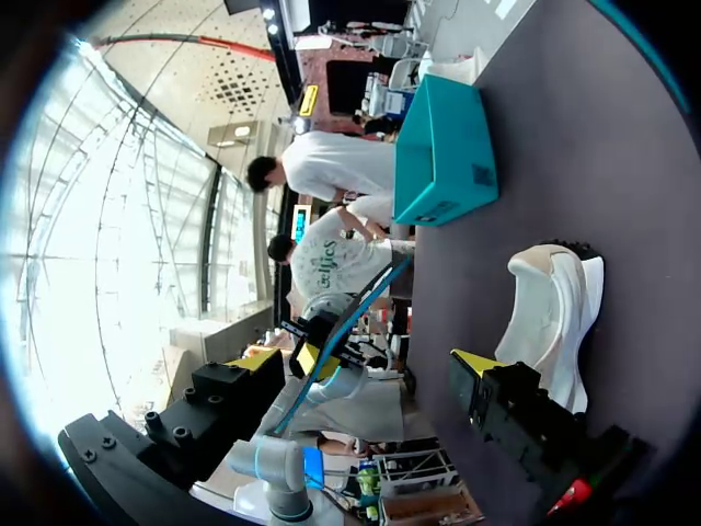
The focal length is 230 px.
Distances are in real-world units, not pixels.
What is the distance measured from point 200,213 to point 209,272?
5.509 feet

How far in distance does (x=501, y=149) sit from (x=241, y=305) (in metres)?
7.67

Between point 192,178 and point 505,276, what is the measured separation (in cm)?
680.3

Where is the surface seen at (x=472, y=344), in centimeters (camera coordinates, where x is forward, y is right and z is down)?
(45.8, 23.7, 16.8)

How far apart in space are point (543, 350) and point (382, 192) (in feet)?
3.69

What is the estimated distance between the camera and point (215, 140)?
465.1 centimetres

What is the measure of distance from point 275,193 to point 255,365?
8088 mm

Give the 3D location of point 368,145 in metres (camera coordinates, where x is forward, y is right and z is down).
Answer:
(1.126, 0.011, -0.676)

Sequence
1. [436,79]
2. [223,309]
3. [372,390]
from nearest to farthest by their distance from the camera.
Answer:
1. [436,79]
2. [372,390]
3. [223,309]

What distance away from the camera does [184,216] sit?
4432 mm

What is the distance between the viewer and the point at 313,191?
1197mm

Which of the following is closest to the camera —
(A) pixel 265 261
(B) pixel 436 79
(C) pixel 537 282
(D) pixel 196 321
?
(C) pixel 537 282

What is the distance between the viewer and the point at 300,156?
1.09 m

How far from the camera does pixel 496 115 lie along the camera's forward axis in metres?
0.34

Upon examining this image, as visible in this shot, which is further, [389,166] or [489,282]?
[389,166]

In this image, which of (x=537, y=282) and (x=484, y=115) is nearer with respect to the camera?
(x=537, y=282)

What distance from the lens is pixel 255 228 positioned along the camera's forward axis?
6.52 m

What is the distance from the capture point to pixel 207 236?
206.89 inches

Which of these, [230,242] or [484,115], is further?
[230,242]

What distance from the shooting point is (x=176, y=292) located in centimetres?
419.8

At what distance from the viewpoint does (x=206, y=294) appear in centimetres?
532.0

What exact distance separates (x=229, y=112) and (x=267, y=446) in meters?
7.22

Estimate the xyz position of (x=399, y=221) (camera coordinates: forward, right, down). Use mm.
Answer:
(695, 100, -147)
